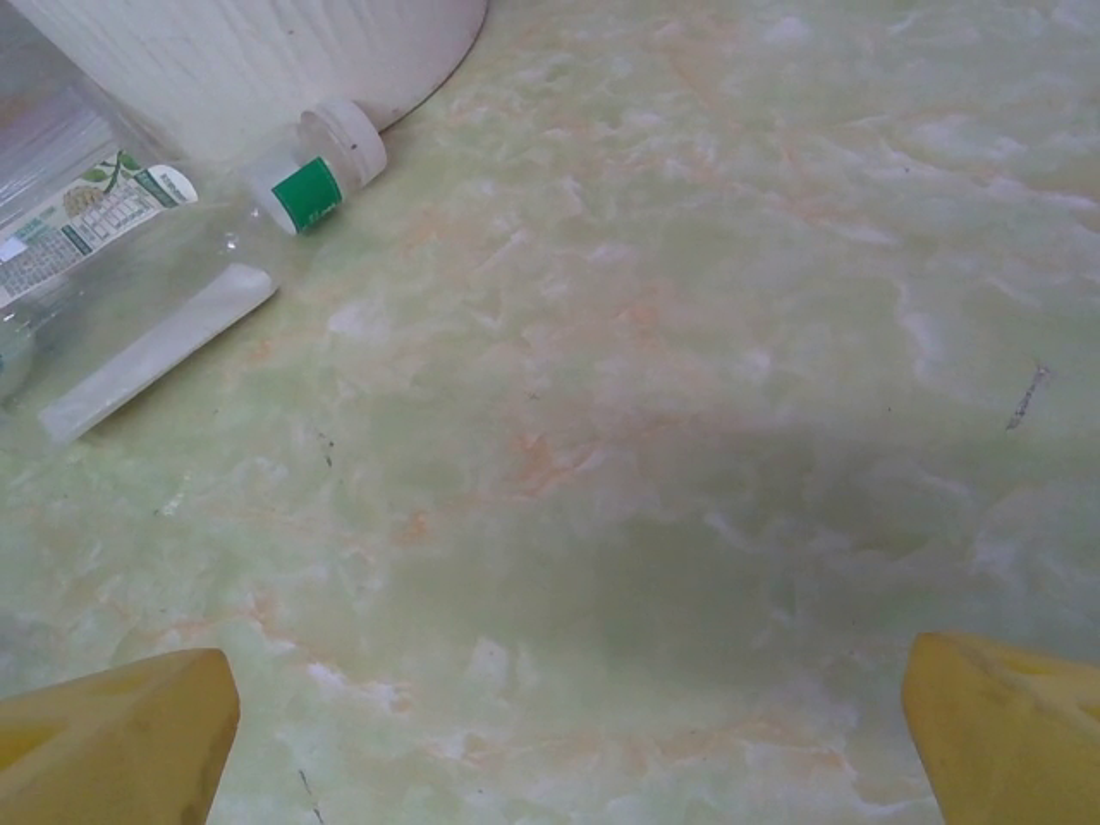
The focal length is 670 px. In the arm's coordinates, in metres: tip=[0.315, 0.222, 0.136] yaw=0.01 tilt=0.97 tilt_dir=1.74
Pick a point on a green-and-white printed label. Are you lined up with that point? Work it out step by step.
Green-and-white printed label: pixel (116, 196)
Going straight down, the gripper lands at: (663, 734)
Offset right in the image ≈ -0.199 m
Offset up in the image ≈ 0.204 m
Image right, in the arm's axes = (cos(yaw), sin(yaw)) = (cos(0.01), sin(0.01)) = (1.000, 0.010)
Image up, in the arm's axes = (-sin(yaw), cos(yaw)) = (-0.010, 1.000)
Move = offset right · image right + offset up · image up = -0.199 · (1.000, 0.010) + 0.204 · (-0.010, 1.000) = (-0.201, 0.202) m
New position = tip + move = (0.315, 0.222) + (-0.201, 0.202) = (0.114, 0.424) m
Distance to move = √((-0.201)² + 0.202²) = 0.285 m
Lined up (within 0.02 m)? 0.285 ≥ 0.02, so no
